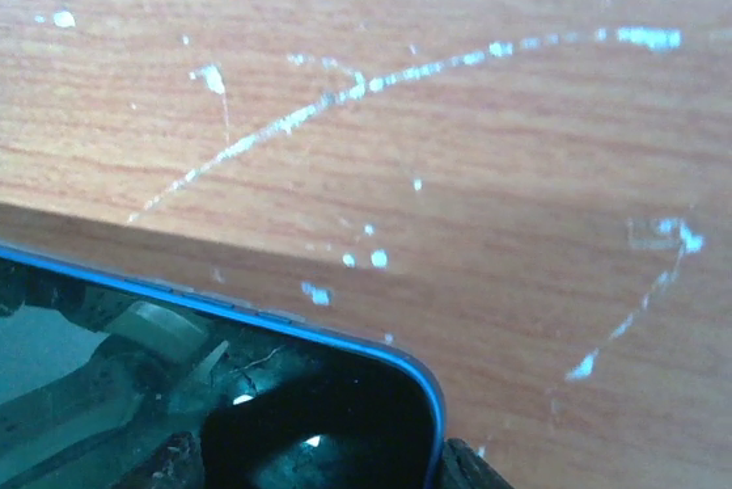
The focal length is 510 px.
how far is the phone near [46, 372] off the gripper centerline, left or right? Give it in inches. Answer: Left: 2.5 inches
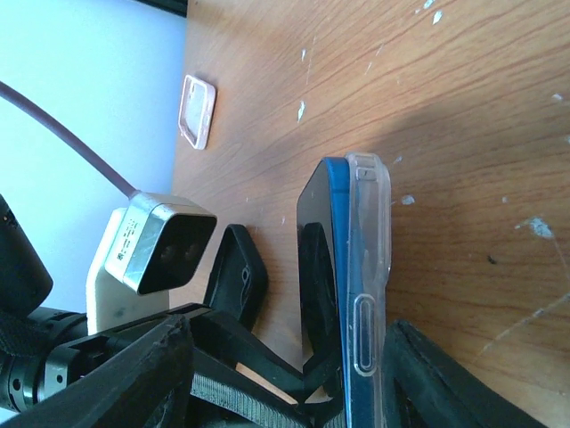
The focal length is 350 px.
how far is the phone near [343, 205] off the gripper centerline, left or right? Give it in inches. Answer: Right: 0.6 inches
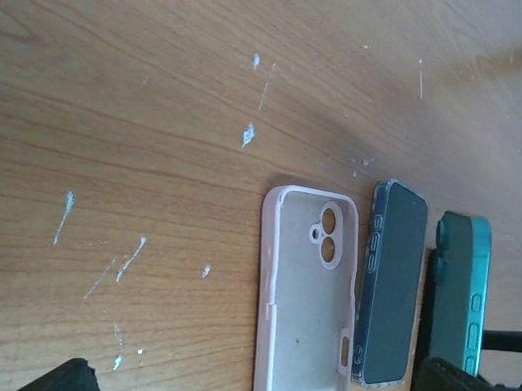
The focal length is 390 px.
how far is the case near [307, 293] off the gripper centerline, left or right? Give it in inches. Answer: Right: 1.2 inches
